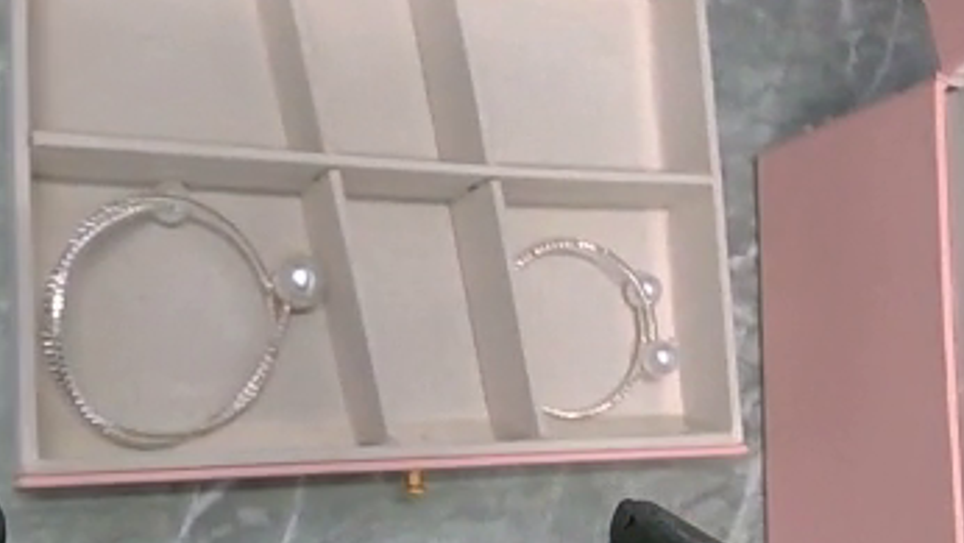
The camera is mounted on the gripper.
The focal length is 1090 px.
Turn this picture through a half turn: is the pink box at pixel (887,226) then on the right or left of it?
a: right
b: left
Answer:
b
From the viewpoint of someone looking out from the camera, is the pearl at pixel (299,277) on their left or right?
a: right
b: left
Answer:
b
Would panning the wrist camera slightly left bring the pink box at pixel (887,226) nearer the image centre?
a: yes
b: no
Answer:
b
